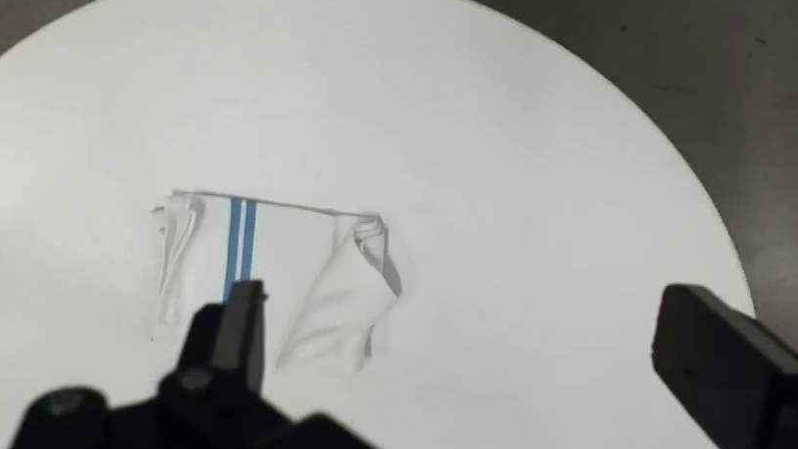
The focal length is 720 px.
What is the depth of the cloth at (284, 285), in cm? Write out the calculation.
Actual size ≈ 22.4 cm
Endpoints: (159, 269), (393, 300)
Size in the image = √((393 − 159)² + (300 − 269)²) = 236 px
Depth = focal length × actual size / size in the image = 720 × 22.4 / 236 = 68.3 cm
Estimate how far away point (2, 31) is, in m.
1.402
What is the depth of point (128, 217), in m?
0.688
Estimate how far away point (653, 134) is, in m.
0.590
